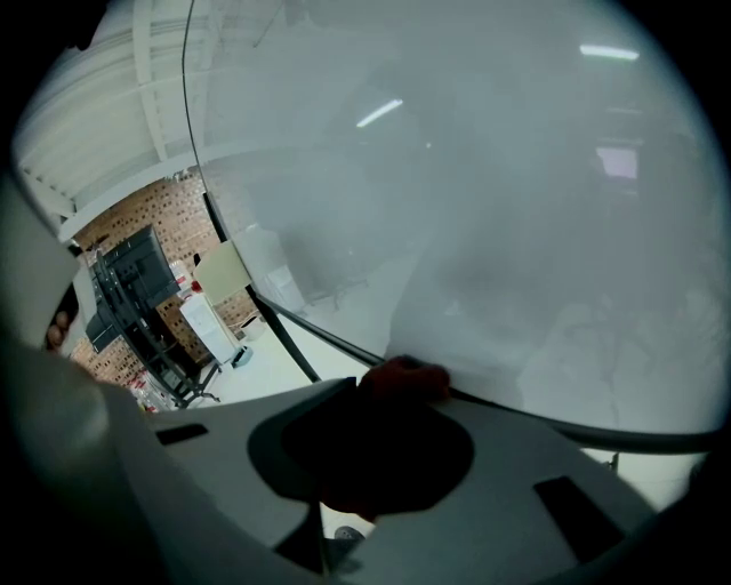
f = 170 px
**Question:** Depth ordering question: the spot at pixel x=213, y=313 in front of the spot at pixel x=262, y=330 relative to the camera? Write 1 for yes and 0 for no.
**Answer:** 1

**Question:** In this picture, how far from the camera is the spot at pixel x=239, y=365? Roughly is fine.
**Answer:** I'd say 5 feet.

**Question:** Is the spot at pixel x=240, y=305 farther from the camera than the spot at pixel x=304, y=383, or is it the other way around?
**Answer:** The spot at pixel x=240, y=305 is farther.

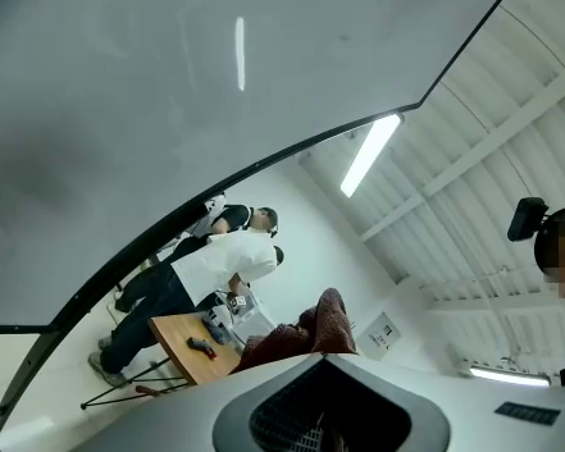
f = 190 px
**Question:** Depth ordering question: the spot at pixel x=396, y=219 in front of the spot at pixel x=361, y=210 relative to the camera? Write 1 for yes and 0 for no.
**Answer:** 1

**Question:** In this picture, how far from the camera is the spot at pixel x=382, y=177? Roughly is fine.
**Answer:** I'd say 7 feet.

**Question:** Is the spot at pixel x=340, y=264 farther from the camera than the spot at pixel x=264, y=101, or is it the other way around?
**Answer:** The spot at pixel x=340, y=264 is farther.

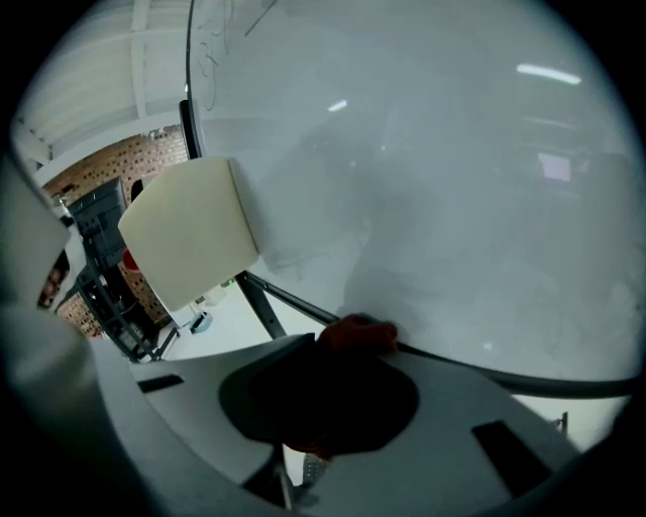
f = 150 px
**Question:** Depth ordering question: the spot at pixel x=225, y=328 in front of the spot at pixel x=243, y=310 relative to the camera? Write 1 for yes and 0 for no.
**Answer:** 1

**Question:** In this picture, how far from the camera is the spot at pixel x=201, y=331? Roughly is fine.
**Answer:** I'd say 4 feet.

**Question:** Is the spot at pixel x=218, y=162 farther from the camera than the spot at pixel x=276, y=330, or is it the other way around?
**Answer:** The spot at pixel x=276, y=330 is farther.

